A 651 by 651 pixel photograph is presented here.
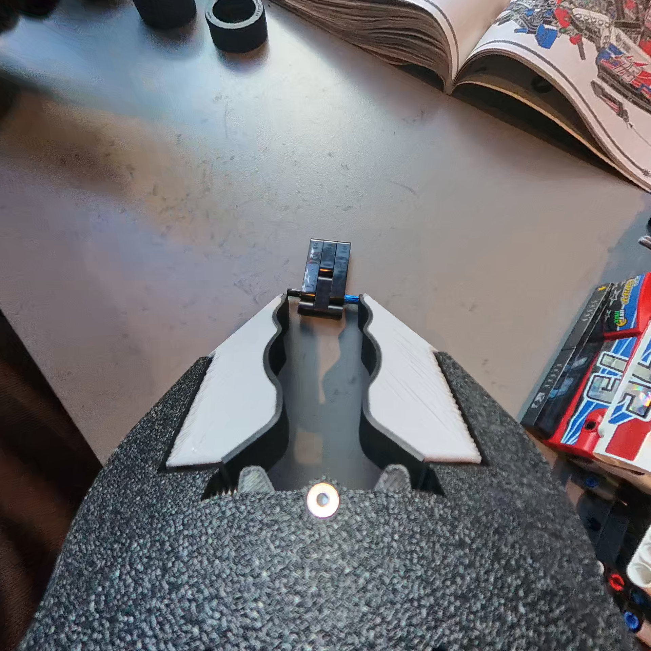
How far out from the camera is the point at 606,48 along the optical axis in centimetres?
17.0

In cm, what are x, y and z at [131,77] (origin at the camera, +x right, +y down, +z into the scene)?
(-14.1, -18.0, 19.8)

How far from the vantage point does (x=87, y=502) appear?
0.054 metres

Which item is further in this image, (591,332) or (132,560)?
(591,332)

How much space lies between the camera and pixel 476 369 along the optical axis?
148mm

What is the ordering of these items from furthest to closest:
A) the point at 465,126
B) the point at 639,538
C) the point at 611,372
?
the point at 465,126
the point at 611,372
the point at 639,538

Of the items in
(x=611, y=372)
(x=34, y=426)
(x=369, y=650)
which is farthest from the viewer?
(x=34, y=426)

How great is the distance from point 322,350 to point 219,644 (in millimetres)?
118

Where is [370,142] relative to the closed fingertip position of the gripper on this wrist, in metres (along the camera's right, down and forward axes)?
(0.031, -0.111, 0.033)

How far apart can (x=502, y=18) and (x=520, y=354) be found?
0.697 feet

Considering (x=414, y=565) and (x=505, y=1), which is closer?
(x=414, y=565)

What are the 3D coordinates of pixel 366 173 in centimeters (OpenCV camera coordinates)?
(2.7, -10.0, 18.0)

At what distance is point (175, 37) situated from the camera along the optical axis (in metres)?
0.208

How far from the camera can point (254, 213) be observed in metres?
0.172

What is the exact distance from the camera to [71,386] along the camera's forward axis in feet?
0.473

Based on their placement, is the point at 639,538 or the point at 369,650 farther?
the point at 639,538

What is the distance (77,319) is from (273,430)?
0.508 ft

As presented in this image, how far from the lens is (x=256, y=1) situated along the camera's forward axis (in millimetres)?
198

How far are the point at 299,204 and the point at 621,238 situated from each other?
0.658 ft

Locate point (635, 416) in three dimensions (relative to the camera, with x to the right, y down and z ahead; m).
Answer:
(0.123, 0.036, 0.108)

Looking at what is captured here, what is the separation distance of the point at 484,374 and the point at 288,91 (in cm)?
23.1

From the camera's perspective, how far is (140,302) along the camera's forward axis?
0.513 feet

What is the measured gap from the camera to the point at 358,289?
6.28 inches

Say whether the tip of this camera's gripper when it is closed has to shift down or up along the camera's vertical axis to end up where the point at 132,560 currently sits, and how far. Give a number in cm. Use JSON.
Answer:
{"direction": "down", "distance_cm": 5.2}

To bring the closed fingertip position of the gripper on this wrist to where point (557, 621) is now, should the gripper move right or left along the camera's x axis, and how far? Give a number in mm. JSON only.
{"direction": "right", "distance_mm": 33}

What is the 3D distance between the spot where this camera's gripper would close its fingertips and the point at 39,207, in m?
0.189

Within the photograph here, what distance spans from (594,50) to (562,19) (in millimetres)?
27
